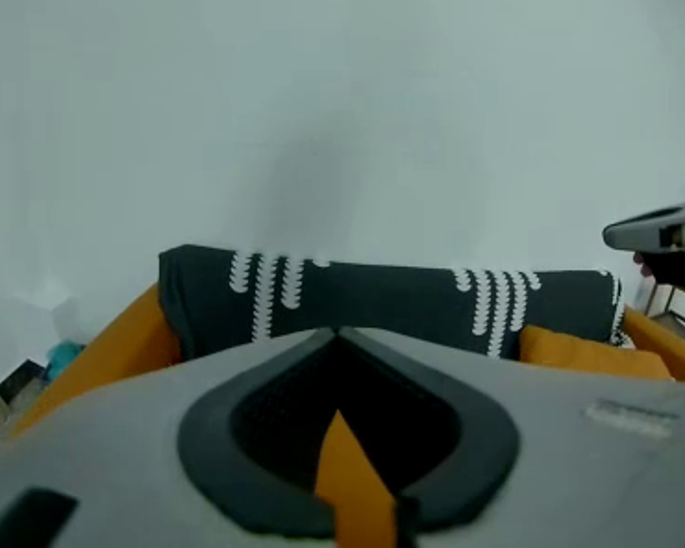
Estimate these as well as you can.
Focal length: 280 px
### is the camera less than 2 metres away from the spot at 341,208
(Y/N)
Y

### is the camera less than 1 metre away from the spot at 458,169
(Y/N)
Y

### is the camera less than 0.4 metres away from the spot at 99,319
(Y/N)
N

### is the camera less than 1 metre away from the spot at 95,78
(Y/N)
Y

